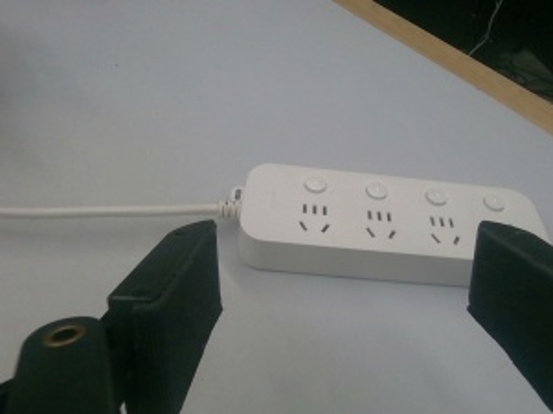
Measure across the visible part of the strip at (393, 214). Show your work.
Actual size ≈ 7.3 cm
Endpoints: (387, 279), (397, 176)
Size in the image = √((397 − 387)² + (279 − 176)²) = 103 px
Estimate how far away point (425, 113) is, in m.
0.393
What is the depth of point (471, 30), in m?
1.936
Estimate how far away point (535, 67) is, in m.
1.827
